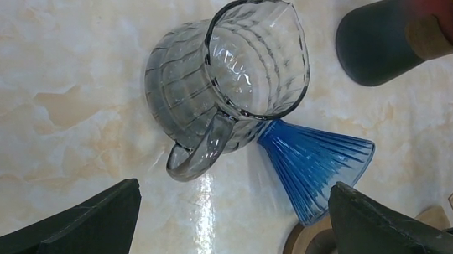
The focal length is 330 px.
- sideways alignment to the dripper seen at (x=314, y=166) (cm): 7.0 to the right
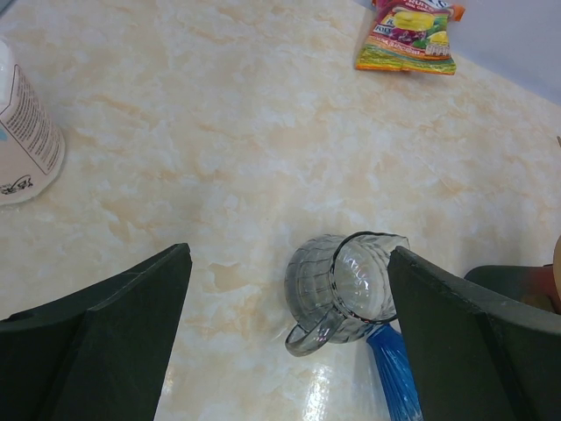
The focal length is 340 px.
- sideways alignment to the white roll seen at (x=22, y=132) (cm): 20.4 to the left
